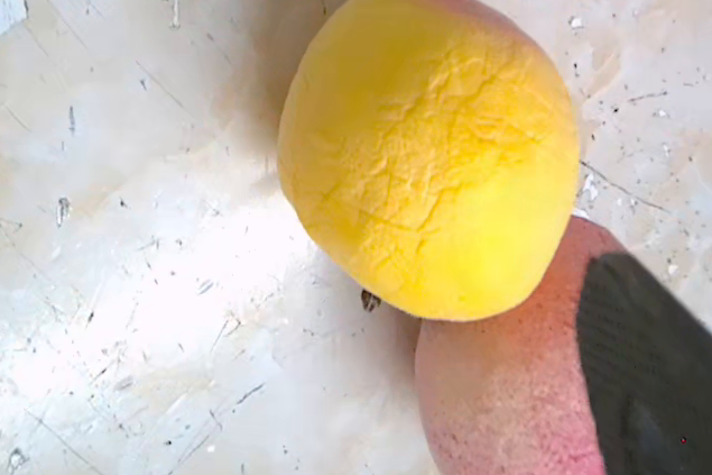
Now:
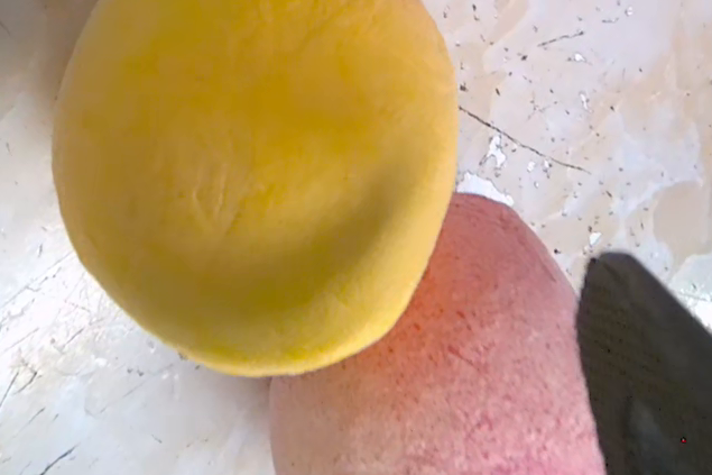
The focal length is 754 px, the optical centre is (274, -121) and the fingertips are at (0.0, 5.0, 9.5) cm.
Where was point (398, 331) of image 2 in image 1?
[524, 308]
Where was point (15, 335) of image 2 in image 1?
[227, 291]
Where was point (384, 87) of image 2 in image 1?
[523, 126]
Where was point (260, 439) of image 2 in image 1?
[401, 397]
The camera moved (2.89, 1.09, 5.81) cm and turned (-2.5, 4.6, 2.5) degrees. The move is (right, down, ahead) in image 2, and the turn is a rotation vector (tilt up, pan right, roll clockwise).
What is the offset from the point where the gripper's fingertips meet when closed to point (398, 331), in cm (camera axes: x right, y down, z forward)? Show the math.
Match in image 1: (524, 308)
Lens distortion: small, but non-square pixels can throw off triangulation
Depth ≈ 14.4 cm
Right of the camera ≈ 2.4 cm
Down from the camera ≈ 8.1 cm
Offset = (right, down, depth) − fingertips = (2.4, 8.1, 14.4) − (0.0, 5.0, 9.5) = (2.4, 3.1, 4.9) cm
Between the fingers? no
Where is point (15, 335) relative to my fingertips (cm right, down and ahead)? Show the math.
Match in image 1: (227, 291)
Lens distortion: small
Without the rotation = (227, 291) rotated by (2.5, -4.6, -2.5) degrees = (185, 255)
Parallax in x = 185 − 15 = 170 px
Pixels from centre = 185 − 274 = -89 px
Depth = (focal length × move right − pixels from centre × move ahead) ÷ parallax = (754 × 2.89 − (-89) × 5.81) ÷ 170 = (2179.06 − (-517.09)) ÷ 170 = 2696.15 ÷ 170 = 15.9 cm
Right of the camera ≈ -5.5 cm
Down from the camera ≈ 9.0 cm
Offset = (right, down, depth) − fingertips = (-5.5, 9.0, 15.9) − (0.0, 5.0, 9.5) = (-5.5, 4.0, 6.4) cm
Between the fingers? no
